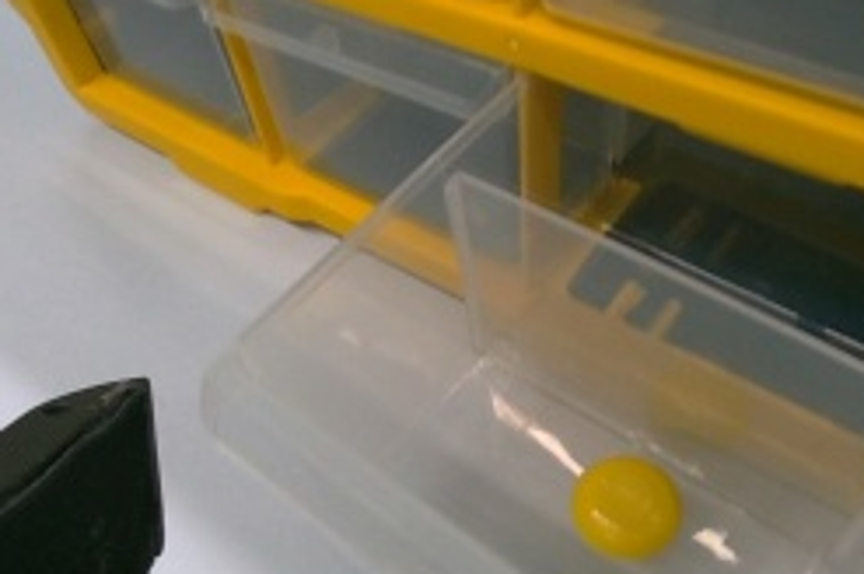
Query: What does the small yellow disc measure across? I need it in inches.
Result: approximately 1.1 inches
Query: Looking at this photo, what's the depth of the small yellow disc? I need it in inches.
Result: approximately 7.8 inches
